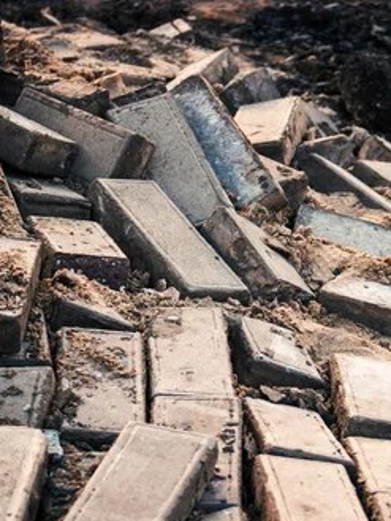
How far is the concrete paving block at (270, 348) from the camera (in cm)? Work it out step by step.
Edge pixels: (235, 367), (317, 368)
Real size ~ 33.5 cm
Apparent size = sqrt((317 - 235)**2 + (368 - 367)**2) = 82 px
Focal length ~ 1020 px
Depth = focal length * real size / apparent size = 1020 * 33.5 / 82 = 416.7 cm
